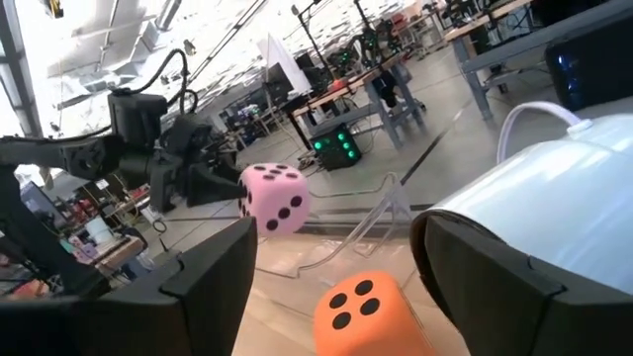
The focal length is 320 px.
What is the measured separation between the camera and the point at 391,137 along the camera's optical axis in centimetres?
349.0

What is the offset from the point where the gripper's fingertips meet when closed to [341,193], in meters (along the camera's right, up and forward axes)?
(0.244, -0.147, 3.038)

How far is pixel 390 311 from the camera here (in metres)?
0.239

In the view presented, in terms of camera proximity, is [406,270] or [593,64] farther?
[593,64]

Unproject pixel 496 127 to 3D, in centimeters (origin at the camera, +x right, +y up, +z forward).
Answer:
(149.3, 40.8, 264.1)

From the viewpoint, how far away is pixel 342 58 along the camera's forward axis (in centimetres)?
364.3

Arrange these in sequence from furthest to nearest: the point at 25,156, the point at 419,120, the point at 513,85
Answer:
the point at 419,120 > the point at 513,85 > the point at 25,156

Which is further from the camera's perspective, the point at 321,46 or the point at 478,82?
the point at 321,46

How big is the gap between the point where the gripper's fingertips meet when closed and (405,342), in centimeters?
17.0

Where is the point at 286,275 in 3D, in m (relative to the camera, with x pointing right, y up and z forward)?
(-0.049, -0.166, 0.537)

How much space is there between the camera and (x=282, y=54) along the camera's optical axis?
412.9 cm

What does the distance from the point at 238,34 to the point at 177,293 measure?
553.8 centimetres

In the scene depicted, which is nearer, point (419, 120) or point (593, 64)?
point (593, 64)

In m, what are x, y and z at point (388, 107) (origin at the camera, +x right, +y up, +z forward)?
(0.842, 0.803, 3.725)

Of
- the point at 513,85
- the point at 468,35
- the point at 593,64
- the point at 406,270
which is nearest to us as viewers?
the point at 406,270

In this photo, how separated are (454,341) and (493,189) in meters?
0.178

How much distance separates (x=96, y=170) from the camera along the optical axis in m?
0.500

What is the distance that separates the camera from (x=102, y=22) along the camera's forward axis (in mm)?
4284

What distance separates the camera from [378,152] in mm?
3631

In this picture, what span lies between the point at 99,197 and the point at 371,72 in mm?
4154

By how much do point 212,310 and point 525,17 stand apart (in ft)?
10.985

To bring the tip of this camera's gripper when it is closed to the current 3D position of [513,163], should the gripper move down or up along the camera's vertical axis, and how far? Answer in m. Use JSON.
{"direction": "up", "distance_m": 0.026}

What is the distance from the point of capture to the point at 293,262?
0.563m

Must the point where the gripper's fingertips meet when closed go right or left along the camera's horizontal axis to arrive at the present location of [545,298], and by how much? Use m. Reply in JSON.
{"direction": "right", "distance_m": 0.032}

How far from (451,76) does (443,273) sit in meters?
5.381

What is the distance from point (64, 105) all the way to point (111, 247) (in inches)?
152.91

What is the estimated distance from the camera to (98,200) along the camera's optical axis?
4593mm
